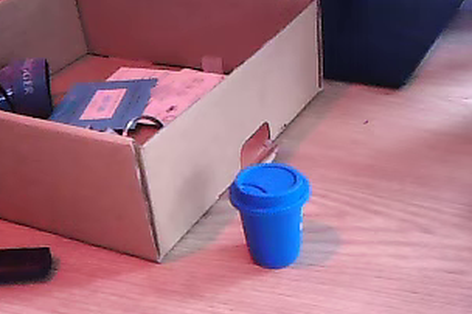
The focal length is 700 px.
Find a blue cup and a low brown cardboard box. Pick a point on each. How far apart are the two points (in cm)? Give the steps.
Blue cup: pixel (269, 193), depth ≈ 31.5 cm
Low brown cardboard box: pixel (107, 190), depth ≈ 32.7 cm
Difference in the image plane ≈ 7.5 cm
Depth difference = 32.7 - 31.5 = 1.2 cm
Distance = sqrt(difference in the image plane^2 + depth difference^2) = sqrt(7.5^2 + 1.2^2) = 7.6 cm
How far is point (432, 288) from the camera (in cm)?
32.0
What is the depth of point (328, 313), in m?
0.31
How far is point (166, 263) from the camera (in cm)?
34.5
